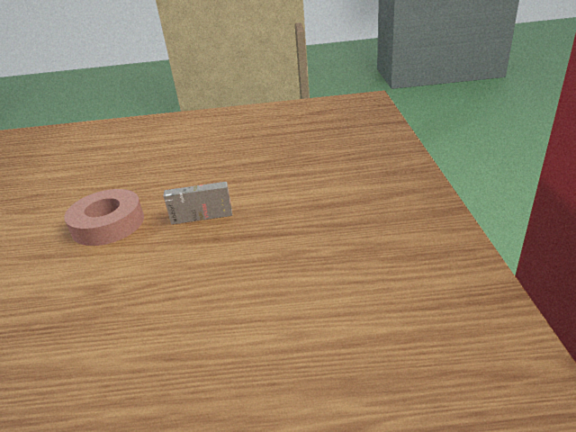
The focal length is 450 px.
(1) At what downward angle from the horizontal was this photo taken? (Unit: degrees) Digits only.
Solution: 34
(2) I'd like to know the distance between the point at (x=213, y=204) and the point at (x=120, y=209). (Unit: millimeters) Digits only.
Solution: 85
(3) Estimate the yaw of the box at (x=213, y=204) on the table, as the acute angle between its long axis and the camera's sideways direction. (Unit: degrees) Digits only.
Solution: 7
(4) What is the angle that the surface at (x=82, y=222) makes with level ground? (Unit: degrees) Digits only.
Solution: 0
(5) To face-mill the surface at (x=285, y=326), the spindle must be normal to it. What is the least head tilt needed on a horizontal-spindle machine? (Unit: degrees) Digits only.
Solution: 90
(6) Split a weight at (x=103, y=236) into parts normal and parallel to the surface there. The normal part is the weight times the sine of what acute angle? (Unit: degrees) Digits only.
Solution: 0
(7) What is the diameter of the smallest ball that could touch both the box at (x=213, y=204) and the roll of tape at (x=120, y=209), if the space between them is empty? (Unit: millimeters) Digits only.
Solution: 28
